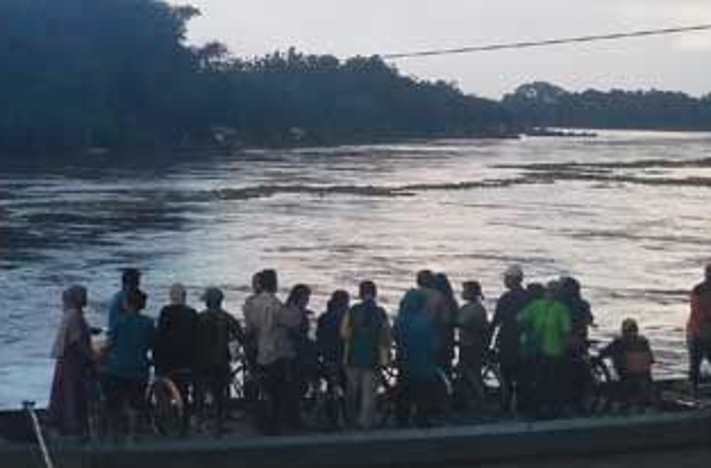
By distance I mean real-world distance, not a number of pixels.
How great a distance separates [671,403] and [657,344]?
8.45 meters

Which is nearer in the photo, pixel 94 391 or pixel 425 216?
pixel 94 391

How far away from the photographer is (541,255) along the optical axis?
40.0 m

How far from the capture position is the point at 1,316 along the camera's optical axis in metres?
27.0

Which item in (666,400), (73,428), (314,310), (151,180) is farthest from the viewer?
(151,180)

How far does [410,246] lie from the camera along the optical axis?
4131 cm

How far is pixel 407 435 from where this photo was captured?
14.8 m

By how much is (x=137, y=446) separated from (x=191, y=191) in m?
51.9

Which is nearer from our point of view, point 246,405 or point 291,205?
point 246,405

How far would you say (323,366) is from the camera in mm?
14928

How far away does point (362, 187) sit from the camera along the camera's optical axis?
71.1 m

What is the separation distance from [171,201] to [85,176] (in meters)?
21.7

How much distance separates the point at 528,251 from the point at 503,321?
25.7m

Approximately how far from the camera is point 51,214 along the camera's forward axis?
51.1m

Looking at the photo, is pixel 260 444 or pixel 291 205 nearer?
pixel 260 444

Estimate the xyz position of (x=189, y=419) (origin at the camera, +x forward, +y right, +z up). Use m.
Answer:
(14.74, -1.61, -1.79)

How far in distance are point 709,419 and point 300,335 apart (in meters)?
4.76

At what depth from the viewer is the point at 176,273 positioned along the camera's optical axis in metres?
34.1

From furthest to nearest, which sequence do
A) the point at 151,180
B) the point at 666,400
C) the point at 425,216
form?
the point at 151,180 → the point at 425,216 → the point at 666,400

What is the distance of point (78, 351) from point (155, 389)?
1010 mm

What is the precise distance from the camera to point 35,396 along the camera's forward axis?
19.4 meters

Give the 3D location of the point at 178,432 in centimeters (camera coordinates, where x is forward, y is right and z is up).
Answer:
(1438, -168, -188)

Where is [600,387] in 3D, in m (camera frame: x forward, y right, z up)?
(16.51, 2.65, -1.66)
